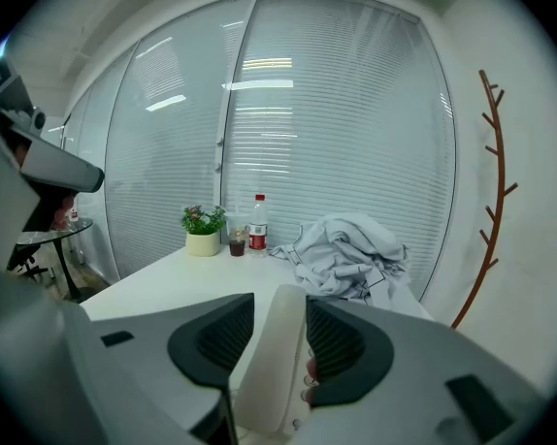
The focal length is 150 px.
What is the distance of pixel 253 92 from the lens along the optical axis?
48.2 cm

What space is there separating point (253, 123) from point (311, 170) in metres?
0.295

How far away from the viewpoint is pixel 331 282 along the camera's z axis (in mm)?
315

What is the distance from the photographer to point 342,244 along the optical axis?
38.1 centimetres

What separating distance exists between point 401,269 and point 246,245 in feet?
1.752

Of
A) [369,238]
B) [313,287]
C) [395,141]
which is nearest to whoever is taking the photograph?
[313,287]

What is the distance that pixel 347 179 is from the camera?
1.675 ft

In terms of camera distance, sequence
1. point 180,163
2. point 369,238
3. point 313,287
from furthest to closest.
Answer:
1. point 180,163
2. point 369,238
3. point 313,287

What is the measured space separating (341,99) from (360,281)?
2.133 feet

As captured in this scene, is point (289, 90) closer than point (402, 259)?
No

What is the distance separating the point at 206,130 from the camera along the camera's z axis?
533 mm

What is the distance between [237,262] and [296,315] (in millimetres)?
320

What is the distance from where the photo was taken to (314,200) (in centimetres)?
54.1

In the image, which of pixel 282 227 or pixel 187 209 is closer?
pixel 187 209

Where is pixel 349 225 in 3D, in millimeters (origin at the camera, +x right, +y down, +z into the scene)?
(204, 8, 392)

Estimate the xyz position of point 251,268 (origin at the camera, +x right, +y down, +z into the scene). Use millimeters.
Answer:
(-85, 145, 447)

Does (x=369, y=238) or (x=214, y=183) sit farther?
(x=214, y=183)

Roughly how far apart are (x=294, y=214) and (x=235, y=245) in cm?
25.0

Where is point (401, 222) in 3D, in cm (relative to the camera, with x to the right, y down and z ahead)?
(51.9, -0.1, 51.1)

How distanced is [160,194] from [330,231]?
0.806 meters

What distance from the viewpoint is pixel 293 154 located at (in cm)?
51.9

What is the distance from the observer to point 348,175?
0.507 meters

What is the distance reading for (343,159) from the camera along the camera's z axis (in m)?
0.498
